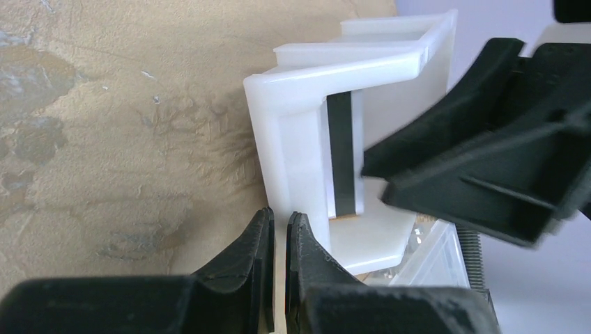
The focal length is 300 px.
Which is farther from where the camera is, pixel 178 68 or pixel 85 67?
pixel 178 68

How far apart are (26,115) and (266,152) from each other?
3.60 inches

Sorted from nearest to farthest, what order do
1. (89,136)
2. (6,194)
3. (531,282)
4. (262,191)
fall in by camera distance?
(6,194), (89,136), (262,191), (531,282)

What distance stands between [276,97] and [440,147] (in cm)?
11.4

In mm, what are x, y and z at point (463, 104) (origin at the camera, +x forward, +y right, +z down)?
(174, 95, -38)

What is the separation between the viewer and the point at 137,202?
13.6cm

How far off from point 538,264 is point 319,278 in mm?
629

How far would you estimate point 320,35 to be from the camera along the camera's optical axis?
0.286m

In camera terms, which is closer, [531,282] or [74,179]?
[74,179]

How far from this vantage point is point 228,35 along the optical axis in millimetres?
196

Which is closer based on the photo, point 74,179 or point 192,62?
point 74,179

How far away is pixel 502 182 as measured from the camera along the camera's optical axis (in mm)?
149

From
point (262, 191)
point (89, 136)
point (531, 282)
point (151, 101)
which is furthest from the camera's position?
point (531, 282)

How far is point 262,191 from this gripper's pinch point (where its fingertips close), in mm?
51

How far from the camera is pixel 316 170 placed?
13.5cm

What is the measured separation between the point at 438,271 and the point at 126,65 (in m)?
0.311

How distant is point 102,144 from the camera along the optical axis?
129 millimetres

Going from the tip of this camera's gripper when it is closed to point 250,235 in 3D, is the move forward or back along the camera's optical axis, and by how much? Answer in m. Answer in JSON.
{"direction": "back", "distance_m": 0.042}

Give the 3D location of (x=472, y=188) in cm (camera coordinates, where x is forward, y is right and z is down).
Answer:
(14.8, 8.6, 0.9)

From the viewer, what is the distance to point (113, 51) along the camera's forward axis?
0.457 feet

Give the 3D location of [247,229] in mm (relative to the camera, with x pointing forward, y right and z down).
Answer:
(111, -20, 22)

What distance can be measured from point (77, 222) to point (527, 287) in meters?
0.693

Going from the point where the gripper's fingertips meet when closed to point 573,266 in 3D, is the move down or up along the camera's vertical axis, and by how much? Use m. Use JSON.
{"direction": "down", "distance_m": 0.137}

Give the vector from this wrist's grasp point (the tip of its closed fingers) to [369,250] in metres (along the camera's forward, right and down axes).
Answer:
(0.030, 0.049, 0.024)

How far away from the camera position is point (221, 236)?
0.166 meters

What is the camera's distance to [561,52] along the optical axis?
0.526 feet

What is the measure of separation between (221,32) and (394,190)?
0.479 feet
